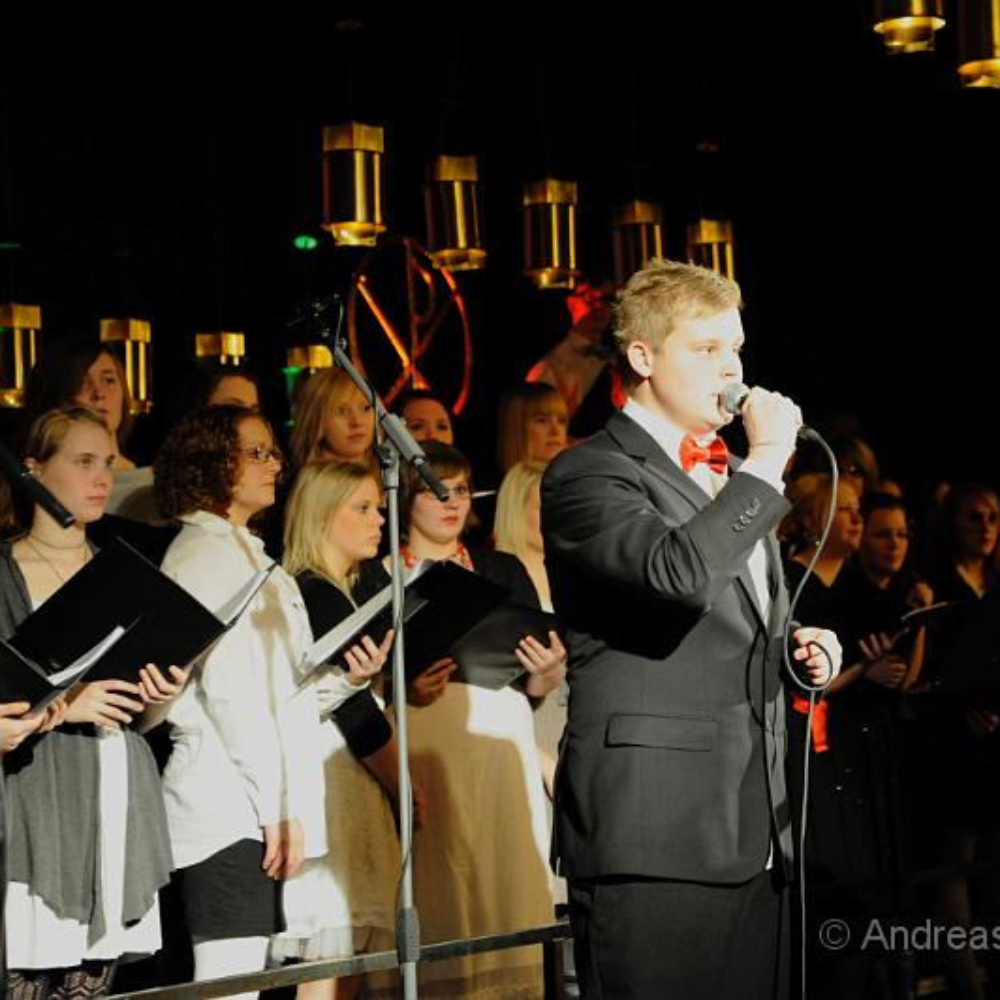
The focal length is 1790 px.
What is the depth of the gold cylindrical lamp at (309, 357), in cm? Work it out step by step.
Opposite edges: (286, 359), (332, 359)
True size ≈ 27.0 cm
Size in the image = 332 - 286 = 46 px
Depth = focal length × true size / size in the image = 1790 × 27.0 / 46 = 1050.7 cm
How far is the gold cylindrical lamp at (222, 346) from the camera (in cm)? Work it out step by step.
Opposite edges: (194, 348), (245, 348)
True size ≈ 26.6 cm
Size in the image = 245 - 194 = 51 px
Depth = focal length × true size / size in the image = 1790 × 26.6 / 51 = 933.6 cm
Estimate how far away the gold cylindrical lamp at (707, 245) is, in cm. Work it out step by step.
Opposite edges: (727, 220), (727, 278)
True size ≈ 28.2 cm
Size in the image = 278 - 220 = 58 px
Depth = focal length × true size / size in the image = 1790 × 28.2 / 58 = 870.3 cm
